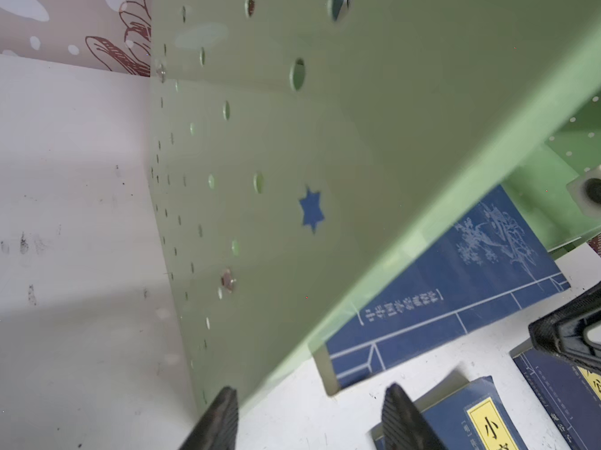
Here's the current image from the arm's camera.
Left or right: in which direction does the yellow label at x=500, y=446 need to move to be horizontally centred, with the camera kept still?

left

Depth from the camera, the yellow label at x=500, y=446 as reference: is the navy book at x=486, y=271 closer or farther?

closer

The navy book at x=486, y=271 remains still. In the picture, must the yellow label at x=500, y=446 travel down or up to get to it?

up

